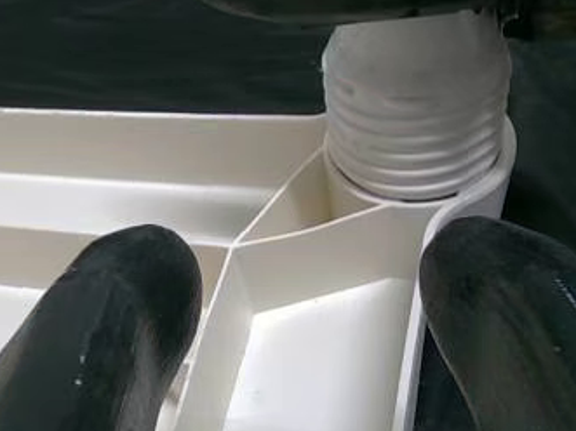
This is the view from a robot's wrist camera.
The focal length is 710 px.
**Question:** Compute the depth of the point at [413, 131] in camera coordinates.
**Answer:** 17.8 cm

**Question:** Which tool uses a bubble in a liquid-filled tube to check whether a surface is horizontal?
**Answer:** A spirit level

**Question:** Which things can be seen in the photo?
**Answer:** White walled plastic part, ridged cylinder, two dark gripper fingers

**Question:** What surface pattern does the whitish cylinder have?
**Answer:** It has raised horizontal ridges running around it, like a screw thread.

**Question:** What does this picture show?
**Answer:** A close view of a white plastic part with raised walls and a ridged, whitish cylinder at one corner, with two dark, rounded gripper fingers in the foreground.

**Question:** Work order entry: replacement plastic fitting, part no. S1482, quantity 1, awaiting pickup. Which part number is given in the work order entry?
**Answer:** S1482

